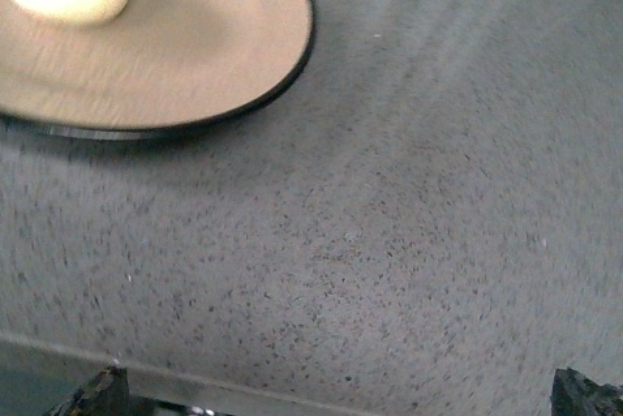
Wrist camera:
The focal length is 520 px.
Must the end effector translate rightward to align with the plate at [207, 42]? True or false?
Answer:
False.
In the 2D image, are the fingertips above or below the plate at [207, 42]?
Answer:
Below.
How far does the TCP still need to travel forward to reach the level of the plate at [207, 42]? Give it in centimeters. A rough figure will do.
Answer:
23 cm.
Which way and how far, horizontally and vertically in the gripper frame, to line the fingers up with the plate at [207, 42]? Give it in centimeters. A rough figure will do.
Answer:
Left: 5 cm, up: 4 cm.
